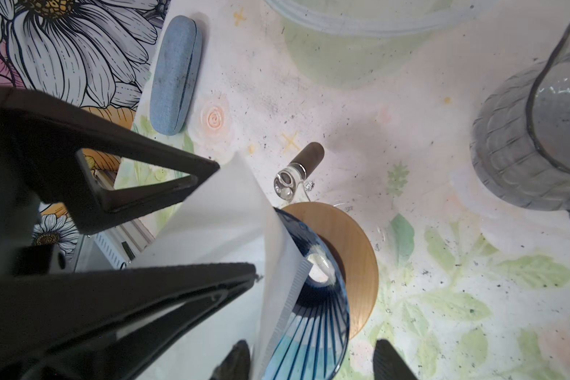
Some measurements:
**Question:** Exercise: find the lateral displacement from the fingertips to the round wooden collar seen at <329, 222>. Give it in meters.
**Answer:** right: 0.014 m

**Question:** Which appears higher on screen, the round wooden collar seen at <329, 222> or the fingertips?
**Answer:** the round wooden collar seen at <329, 222>

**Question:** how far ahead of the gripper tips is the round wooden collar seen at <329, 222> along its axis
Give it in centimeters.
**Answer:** 8.6 cm

